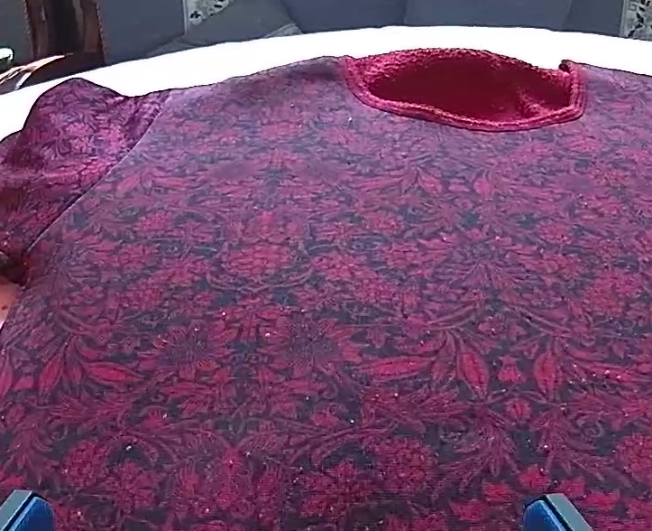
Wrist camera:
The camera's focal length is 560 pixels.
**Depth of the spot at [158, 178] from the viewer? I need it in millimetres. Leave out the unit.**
292

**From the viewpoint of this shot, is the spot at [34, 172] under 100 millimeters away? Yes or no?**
No.

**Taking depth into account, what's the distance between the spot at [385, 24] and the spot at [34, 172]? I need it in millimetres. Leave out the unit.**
1058

